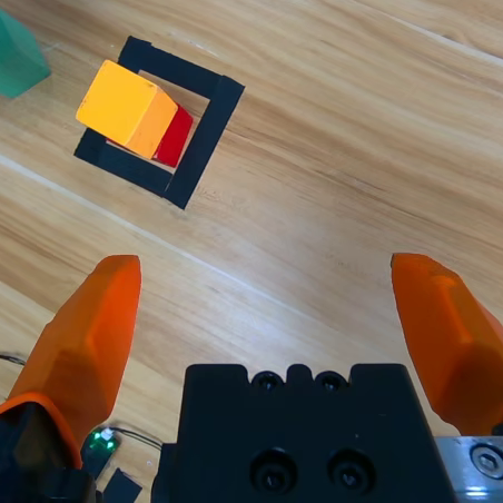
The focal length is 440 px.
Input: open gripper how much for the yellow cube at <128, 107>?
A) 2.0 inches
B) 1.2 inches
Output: A) 2.0 inches
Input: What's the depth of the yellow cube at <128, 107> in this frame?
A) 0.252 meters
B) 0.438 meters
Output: A) 0.252 meters
